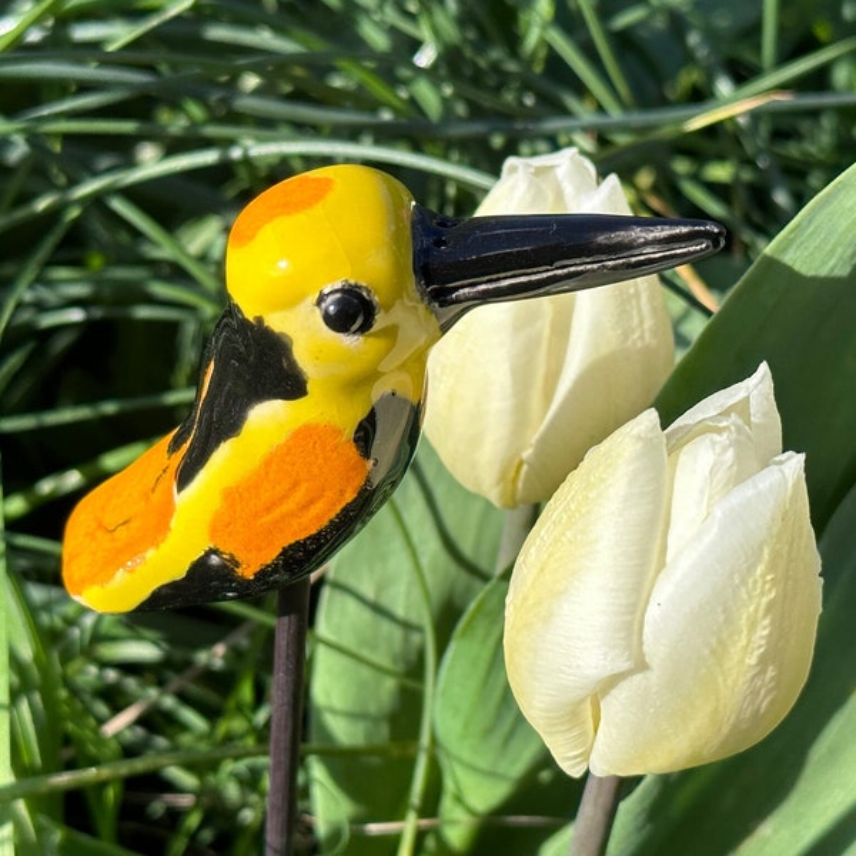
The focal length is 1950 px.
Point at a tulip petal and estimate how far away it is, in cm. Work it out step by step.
Location: (587, 588)
Edge pixels: (544, 739), (641, 414)
Span in pixels = √((641 − 544)² + (739 − 414)²) = 339 px
True span ≈ 4.9 cm
Depth = focal length × true span ÷ span in pixels = 1950 × 4.9 ÷ 339 = 28.2 cm
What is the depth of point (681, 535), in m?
0.282
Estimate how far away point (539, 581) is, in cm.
28.8
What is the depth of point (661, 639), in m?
0.279
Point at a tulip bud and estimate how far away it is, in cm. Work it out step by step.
Location: (668, 591)
Edge pixels: (591, 771), (765, 365)
Span in pixels = √((765 − 591)² + (771 − 365)²) = 442 px
True span ≈ 6.4 cm
Depth = focal length × true span ÷ span in pixels = 1950 × 6.4 ÷ 442 = 28.2 cm
